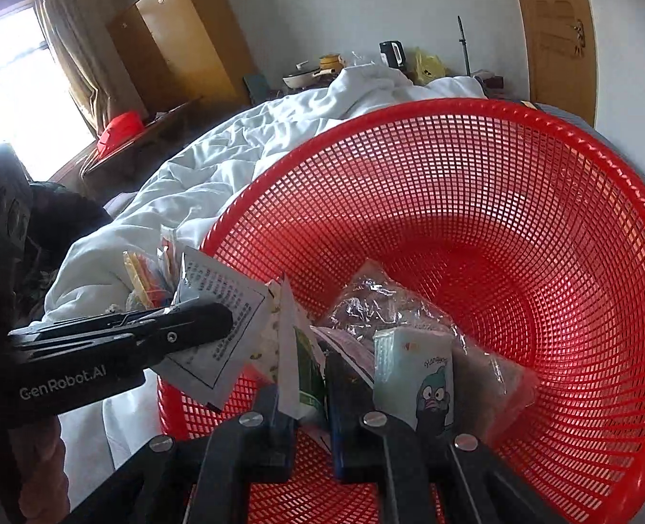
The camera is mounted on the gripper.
- 3D distance between the spot at (243, 241) and the white-and-green sachet located at (297, 369): 18 cm
- the spot at (400, 315) depth estimate: 21 cm
- tissue pack position in the image: (414, 374)
